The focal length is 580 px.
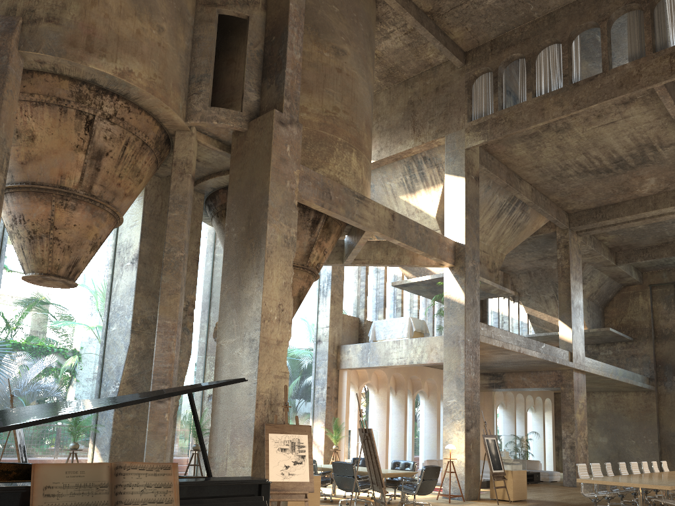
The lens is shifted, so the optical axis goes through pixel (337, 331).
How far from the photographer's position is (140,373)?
36.3ft

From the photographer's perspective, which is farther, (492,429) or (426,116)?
(492,429)

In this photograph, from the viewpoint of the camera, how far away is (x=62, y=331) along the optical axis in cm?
4880

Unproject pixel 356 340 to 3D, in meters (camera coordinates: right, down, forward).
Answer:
(0.61, 0.31, 18.32)

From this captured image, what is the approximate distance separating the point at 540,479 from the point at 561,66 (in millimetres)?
13172

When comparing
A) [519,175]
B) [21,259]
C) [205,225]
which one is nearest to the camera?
[21,259]

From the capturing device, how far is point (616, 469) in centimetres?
2652

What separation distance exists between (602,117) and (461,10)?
14.2ft

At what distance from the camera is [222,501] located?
172cm

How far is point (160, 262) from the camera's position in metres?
11.4

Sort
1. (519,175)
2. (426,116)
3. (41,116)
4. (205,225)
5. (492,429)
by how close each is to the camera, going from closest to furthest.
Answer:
(41,116) < (426,116) < (519,175) < (492,429) < (205,225)

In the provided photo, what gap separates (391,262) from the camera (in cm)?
1469

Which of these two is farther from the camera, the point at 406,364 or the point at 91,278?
the point at 91,278

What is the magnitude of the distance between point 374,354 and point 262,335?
8168 millimetres

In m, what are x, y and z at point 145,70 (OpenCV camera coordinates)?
(-2.87, -3.89, 8.64)

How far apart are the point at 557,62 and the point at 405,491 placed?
35.1 feet

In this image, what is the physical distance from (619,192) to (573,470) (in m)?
9.10

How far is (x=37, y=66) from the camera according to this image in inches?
320

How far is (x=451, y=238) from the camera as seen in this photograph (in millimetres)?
14794

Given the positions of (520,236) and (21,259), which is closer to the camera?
(21,259)

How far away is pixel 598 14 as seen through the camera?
42.7ft

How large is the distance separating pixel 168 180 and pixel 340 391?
8153mm

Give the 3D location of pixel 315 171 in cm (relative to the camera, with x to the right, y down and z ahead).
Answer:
(-42, -305, 1107)
